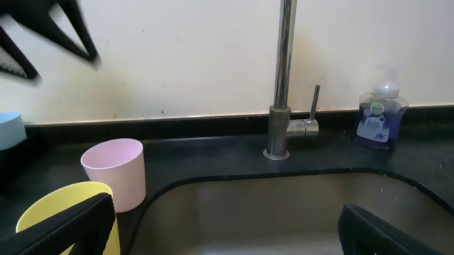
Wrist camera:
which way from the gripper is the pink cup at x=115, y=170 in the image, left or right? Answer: left
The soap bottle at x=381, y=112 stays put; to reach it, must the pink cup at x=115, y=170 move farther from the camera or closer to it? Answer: farther
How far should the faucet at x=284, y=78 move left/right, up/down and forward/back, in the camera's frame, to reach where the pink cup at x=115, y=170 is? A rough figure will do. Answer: 9 inches to the left / 5 inches down / 4 inches back
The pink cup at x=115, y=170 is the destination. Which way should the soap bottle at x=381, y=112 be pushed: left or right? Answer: left
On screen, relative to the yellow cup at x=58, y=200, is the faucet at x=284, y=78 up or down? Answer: up
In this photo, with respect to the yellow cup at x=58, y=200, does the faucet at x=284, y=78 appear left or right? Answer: right
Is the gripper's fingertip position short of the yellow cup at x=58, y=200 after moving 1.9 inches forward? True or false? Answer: true
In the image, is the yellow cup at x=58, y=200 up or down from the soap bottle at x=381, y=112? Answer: down
